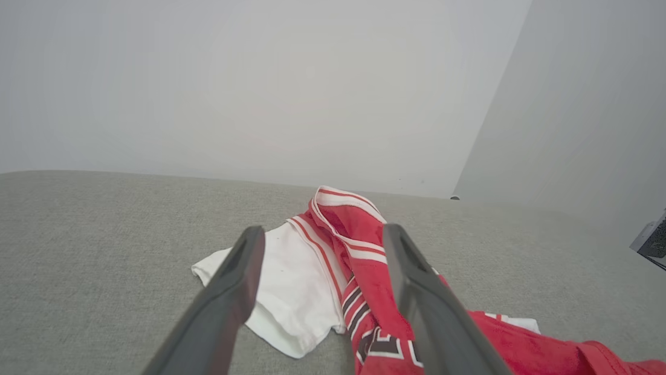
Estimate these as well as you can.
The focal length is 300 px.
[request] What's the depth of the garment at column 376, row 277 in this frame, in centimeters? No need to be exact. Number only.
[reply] 23
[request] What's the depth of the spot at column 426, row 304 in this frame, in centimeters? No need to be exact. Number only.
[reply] 7
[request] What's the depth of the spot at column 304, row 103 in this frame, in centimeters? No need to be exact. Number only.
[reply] 58
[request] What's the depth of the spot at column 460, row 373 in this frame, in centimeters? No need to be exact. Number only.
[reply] 6
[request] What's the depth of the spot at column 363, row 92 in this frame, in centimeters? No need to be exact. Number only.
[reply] 59
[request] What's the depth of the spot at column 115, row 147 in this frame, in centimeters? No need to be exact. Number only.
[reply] 55
